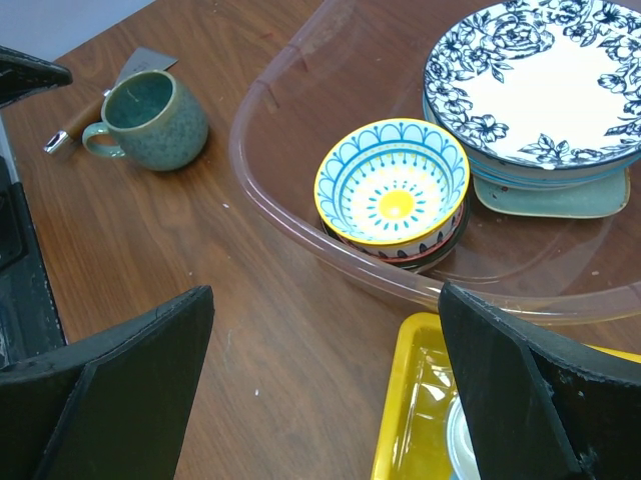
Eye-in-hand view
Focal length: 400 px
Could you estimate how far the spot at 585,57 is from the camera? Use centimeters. It's 36.5 cm away.
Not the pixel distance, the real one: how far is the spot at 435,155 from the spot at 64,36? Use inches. Around 27.1 in, point to point.
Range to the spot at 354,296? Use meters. Roughly 0.387 m.
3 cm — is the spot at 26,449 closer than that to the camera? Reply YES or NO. NO.
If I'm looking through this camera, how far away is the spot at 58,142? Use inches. 20.9 in or so.
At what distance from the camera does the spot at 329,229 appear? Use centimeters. Estimated at 32.6 cm.
